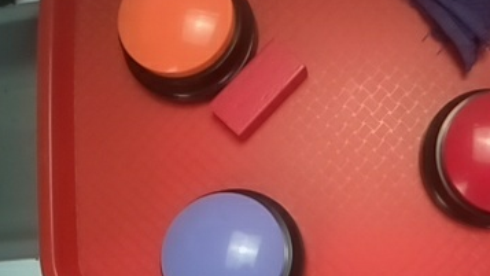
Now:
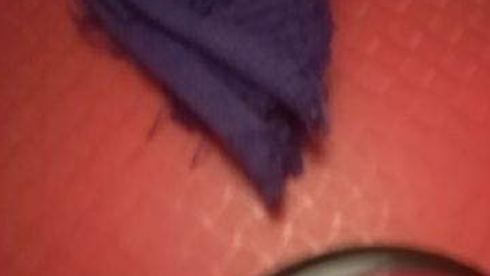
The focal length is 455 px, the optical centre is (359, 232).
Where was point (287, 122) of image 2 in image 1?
[475, 43]
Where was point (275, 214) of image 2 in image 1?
[463, 77]
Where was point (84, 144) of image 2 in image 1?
[399, 39]
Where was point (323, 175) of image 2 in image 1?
[482, 64]
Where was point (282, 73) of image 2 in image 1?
[479, 25]
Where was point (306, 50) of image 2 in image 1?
[488, 18]
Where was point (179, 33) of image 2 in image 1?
[445, 5]
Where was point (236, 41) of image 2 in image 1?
[465, 12]
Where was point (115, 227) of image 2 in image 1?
[409, 71]
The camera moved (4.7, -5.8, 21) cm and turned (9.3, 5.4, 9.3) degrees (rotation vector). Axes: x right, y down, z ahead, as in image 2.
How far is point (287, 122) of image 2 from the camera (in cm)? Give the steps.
Match in image 1: (475, 43)
Lens distortion: small
Corrected for the turn = (475, 43) rotated by (-9.3, -5.4, -9.3) degrees = (402, 115)
Disparity in x = 402 − 287 = 115 px
Pixels from centre = 402 − 359 = 43 px
Depth = (focal length × move right − pixels from centre × move ahead) / disparity = (455 × 4.7 − 43 × 21) / 115 = (2138.5 − 903) / 115 = 1235.5 / 115 = 10.7 cm
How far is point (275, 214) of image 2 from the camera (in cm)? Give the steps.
Match in image 1: (463, 77)
Lens distortion: small
Corrected for the turn = (463, 77) rotated by (-9.3, -5.4, -9.3) degrees = (396, 147)
Disparity in x = 396 − 275 = 121 px
Pixels from centre = 396 − 359 = 37 px
Depth = (focal length × move right − pixels from centre × move ahead) / disparity = (455 × 4.7 − 37 × 21) / 121 = (2138.5 − 777) / 121 = 1361.5 / 121 = 11.3 cm
